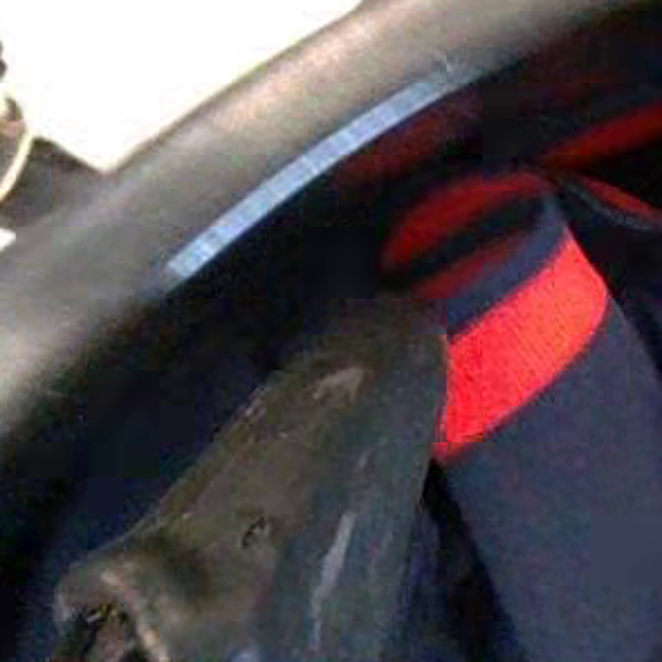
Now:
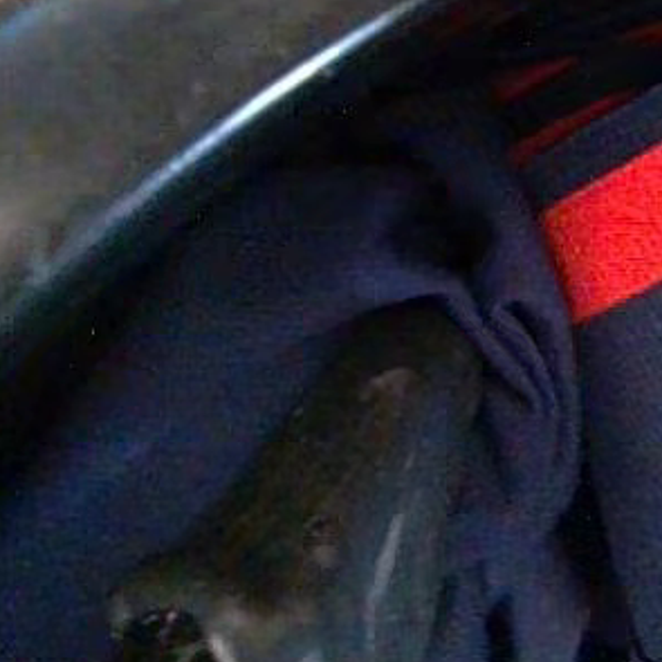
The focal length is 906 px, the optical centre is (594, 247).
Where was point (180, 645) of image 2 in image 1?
on the gripper
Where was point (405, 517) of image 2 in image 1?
on the gripper
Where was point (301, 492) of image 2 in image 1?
on the gripper
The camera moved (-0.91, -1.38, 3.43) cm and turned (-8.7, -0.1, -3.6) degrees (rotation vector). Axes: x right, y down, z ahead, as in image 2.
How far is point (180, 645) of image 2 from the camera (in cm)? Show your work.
In image 1: it moves with the camera, so can't triangulate
Depth by eye ≈ 5.5 cm
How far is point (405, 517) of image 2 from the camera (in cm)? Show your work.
In image 1: it moves with the camera, so can't triangulate
Depth by eye ≈ 7.0 cm
